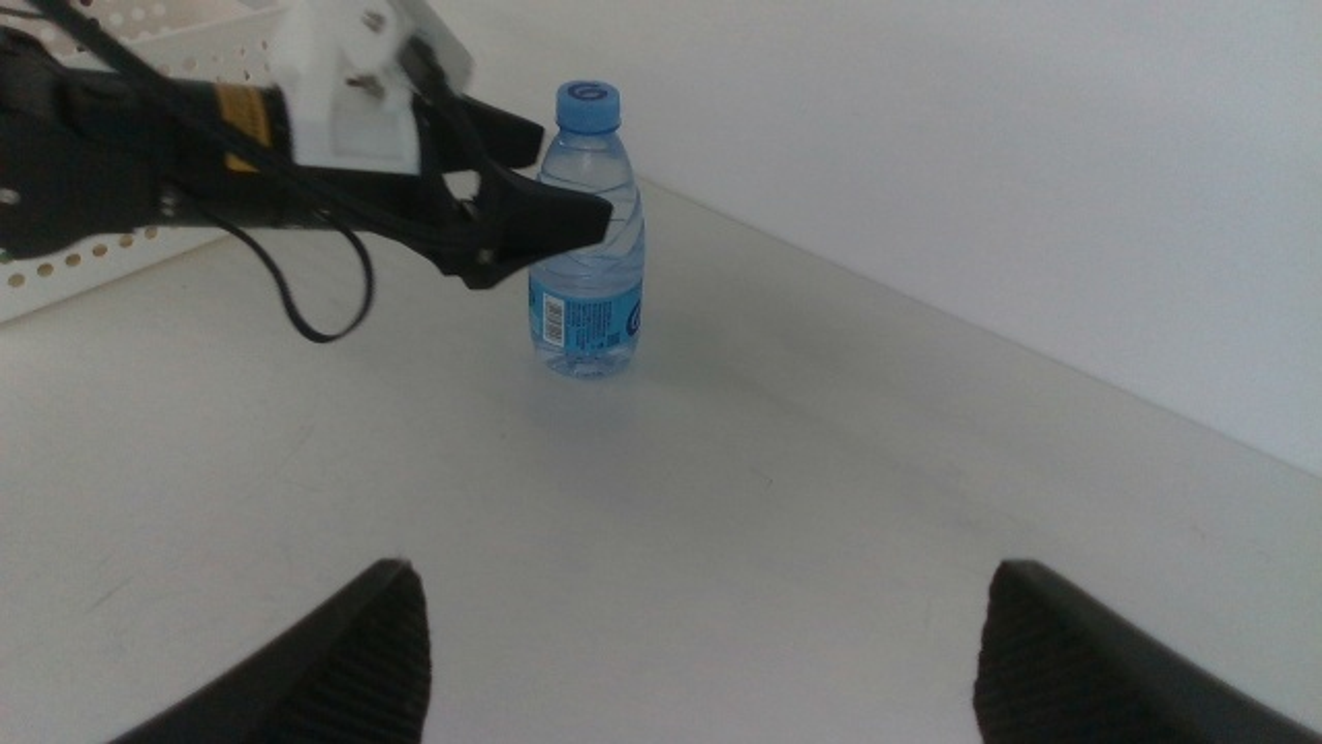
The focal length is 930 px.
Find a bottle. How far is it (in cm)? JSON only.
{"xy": [585, 286], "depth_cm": 49.4}
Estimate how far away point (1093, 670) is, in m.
0.091
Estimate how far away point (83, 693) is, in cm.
37.5
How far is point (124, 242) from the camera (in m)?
0.566
